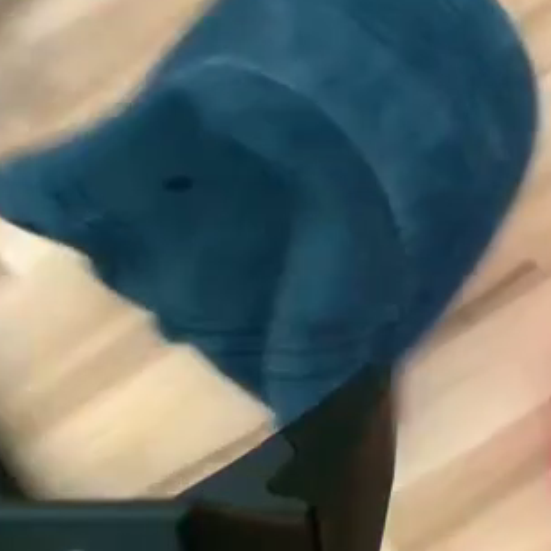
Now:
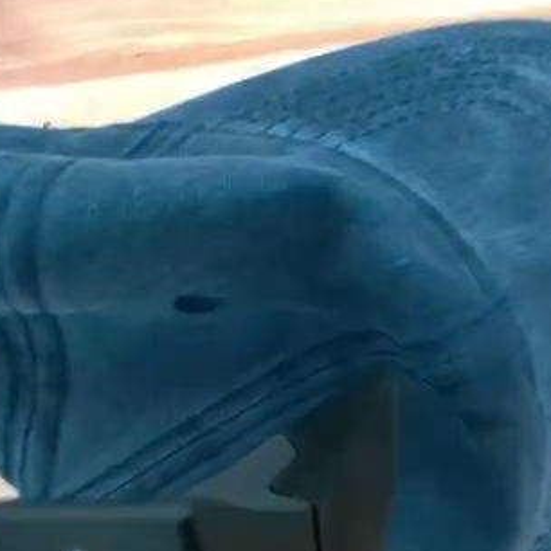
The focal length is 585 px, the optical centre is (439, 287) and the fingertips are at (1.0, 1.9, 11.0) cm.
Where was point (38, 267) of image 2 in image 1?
[85, 188]
